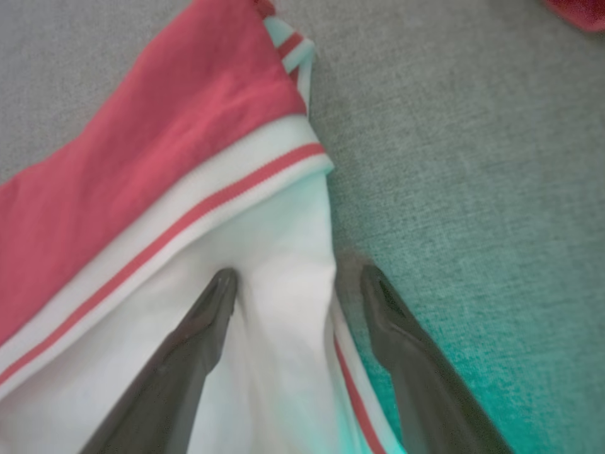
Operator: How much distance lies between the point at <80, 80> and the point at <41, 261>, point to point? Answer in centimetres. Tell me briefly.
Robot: It comes to 8.9 centimetres.
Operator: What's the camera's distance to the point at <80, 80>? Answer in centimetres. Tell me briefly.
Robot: About 14.1 centimetres.
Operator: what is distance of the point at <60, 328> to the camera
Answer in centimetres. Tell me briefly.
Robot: Estimated at 9.9 centimetres.
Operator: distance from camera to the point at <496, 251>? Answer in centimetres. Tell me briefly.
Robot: I'd estimate 8.8 centimetres.
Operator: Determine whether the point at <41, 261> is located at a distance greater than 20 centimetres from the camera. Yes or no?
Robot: No
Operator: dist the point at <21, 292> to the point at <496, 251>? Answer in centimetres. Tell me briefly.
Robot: The distance is about 15.7 centimetres.
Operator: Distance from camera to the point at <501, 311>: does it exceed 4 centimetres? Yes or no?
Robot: Yes
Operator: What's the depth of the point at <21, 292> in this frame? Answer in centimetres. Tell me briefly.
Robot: Estimated at 10.3 centimetres.
